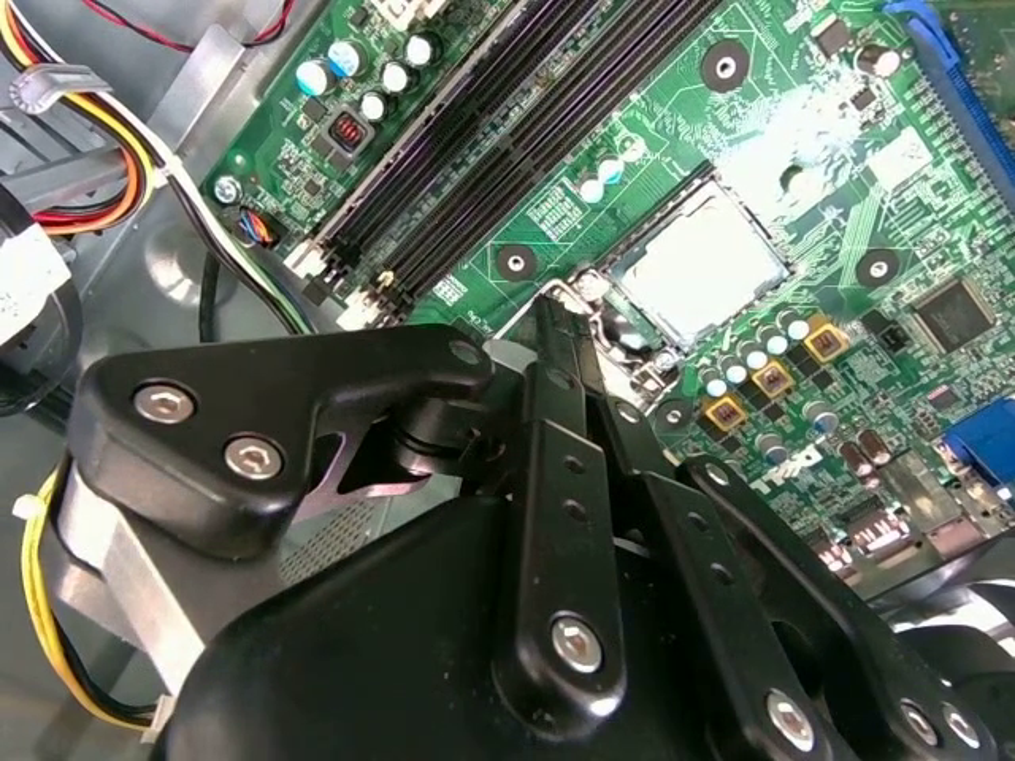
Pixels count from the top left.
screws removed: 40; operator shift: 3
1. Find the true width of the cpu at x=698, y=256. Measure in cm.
3.8 centimetres
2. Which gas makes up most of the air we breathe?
Nitrogen
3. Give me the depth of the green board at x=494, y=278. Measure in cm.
19.1 centimetres
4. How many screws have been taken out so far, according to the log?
40 screws
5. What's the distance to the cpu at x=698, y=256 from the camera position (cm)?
17.9 centimetres
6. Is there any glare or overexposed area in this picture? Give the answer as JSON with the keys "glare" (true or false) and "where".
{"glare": true, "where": "on the shiny square metal chip and on the board near it"}
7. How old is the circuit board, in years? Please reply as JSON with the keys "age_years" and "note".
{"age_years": null, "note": "The board's age can't be told from the photo."}
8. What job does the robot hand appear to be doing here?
Working inside an open computer
